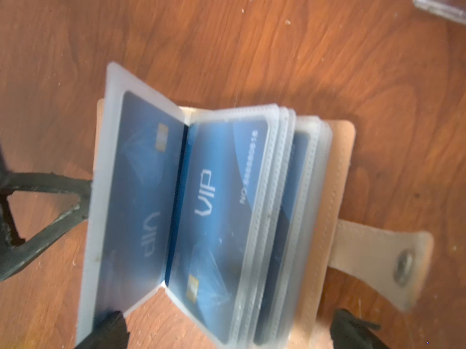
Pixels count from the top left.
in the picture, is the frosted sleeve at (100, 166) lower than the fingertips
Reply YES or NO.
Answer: NO
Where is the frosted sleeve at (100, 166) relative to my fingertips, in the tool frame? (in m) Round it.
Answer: Left: 0.04 metres, up: 0.06 metres and forward: 0.01 metres
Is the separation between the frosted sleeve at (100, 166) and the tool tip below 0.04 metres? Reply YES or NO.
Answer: NO
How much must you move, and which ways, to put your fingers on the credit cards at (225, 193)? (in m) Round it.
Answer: Left: 0.00 metres, up: 0.05 metres and forward: 0.02 metres
